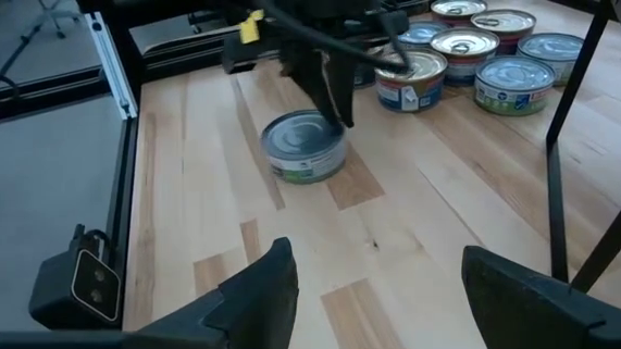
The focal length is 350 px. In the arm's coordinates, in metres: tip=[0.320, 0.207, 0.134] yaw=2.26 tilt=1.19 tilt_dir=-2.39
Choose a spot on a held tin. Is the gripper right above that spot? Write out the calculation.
Held tin: pixel (306, 147)
Where the gripper would land: below the picture
Gap right in the picture ≈ -0.069 m
Gap up in the picture ≈ 0.211 m
Picture right, in the arm's axes = (cos(yaw), sin(yaw)) = (cos(2.26), sin(2.26)) = (-0.636, 0.772)
Picture up, in the arm's axes = (-sin(yaw), cos(yaw)) = (-0.772, -0.636)
Move = gap right * picture right + gap up * picture up = -0.069 * (-0.636, 0.772) + 0.211 * (-0.772, -0.636) = (-0.119, -0.187) m
Target = tip + move = (0.320, 0.207) + (-0.119, -0.187) = (0.201, 0.020) m
Distance to move = sqrt((-0.119)^2 + (-0.187)^2) = 0.222 m
Lined up (within 0.02 m)? 0.222 >= 0.02, so no
